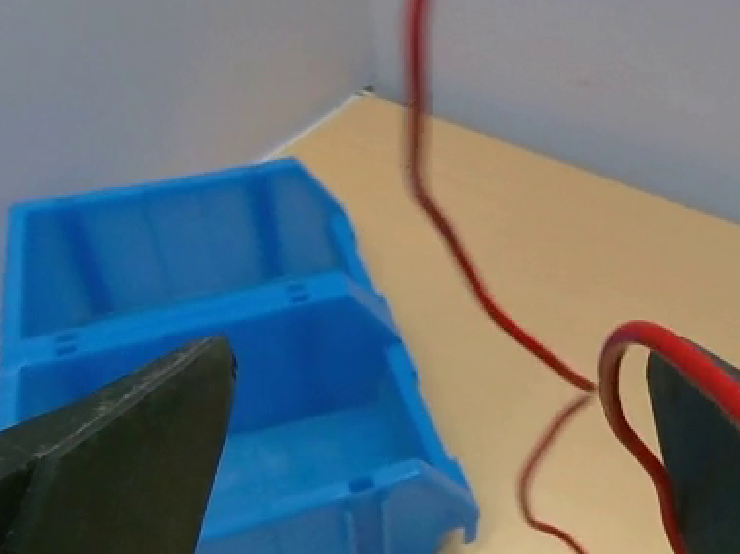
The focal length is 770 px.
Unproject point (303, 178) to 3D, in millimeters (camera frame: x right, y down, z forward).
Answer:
(-50, -76, 603)

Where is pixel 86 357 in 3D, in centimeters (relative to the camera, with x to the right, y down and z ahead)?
(-16.1, 4.6, 46.2)

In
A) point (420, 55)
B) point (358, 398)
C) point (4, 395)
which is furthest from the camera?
point (420, 55)

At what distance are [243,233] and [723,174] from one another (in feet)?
1.510

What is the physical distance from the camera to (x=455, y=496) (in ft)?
1.375

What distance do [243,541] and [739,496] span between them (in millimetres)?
325

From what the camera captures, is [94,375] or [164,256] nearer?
[94,375]

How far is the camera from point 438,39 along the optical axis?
829 millimetres

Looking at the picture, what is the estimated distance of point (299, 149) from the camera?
0.817 meters

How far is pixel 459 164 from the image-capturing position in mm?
788

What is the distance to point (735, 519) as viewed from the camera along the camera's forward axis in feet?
0.328

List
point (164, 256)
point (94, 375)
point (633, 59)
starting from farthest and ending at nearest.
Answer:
point (633, 59) > point (164, 256) > point (94, 375)

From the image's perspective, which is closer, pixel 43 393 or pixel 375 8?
pixel 43 393

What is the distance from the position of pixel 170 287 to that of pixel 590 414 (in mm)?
343

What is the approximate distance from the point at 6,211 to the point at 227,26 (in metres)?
0.244

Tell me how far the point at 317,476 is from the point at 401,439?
0.060 m

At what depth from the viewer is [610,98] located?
743 millimetres

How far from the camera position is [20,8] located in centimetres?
53.9

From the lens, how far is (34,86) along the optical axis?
57.1 cm

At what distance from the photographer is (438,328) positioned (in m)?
0.616

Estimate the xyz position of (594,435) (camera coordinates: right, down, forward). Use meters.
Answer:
(0.160, 0.114, 0.532)

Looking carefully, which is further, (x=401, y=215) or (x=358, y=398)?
(x=401, y=215)

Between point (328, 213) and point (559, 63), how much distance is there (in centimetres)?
30.5
